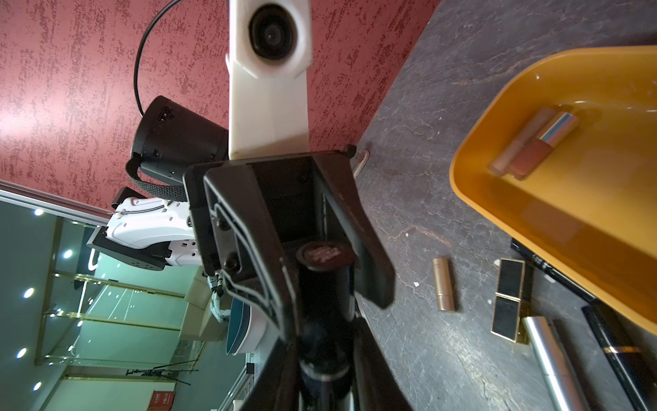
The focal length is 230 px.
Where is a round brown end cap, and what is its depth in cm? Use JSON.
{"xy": [325, 257], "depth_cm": 7.5}
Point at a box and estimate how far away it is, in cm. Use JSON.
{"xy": [533, 206], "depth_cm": 25.9}
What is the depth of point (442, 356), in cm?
29.2
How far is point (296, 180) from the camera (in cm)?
13.3
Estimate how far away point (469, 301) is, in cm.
28.6
